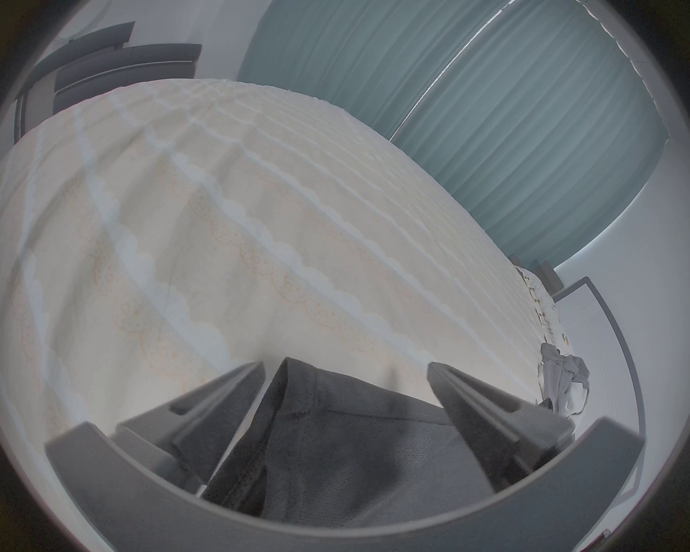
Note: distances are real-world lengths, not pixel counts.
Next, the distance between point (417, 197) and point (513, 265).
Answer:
1.124 m
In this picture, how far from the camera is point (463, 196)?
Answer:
1.169 m
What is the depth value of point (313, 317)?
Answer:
0.116 m
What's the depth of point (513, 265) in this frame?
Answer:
0.986 m
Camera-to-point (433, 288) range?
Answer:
0.213 m
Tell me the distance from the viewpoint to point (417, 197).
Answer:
0.416 m
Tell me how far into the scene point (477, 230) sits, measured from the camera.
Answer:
0.762 m
